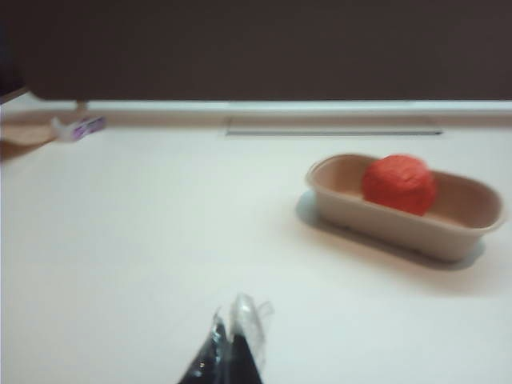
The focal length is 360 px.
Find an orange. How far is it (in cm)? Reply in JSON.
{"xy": [398, 183], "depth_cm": 35.5}
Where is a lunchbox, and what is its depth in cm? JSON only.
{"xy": [448, 236], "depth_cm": 31.5}
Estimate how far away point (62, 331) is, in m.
0.283
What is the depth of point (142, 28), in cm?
66.6
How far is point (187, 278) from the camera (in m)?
0.333
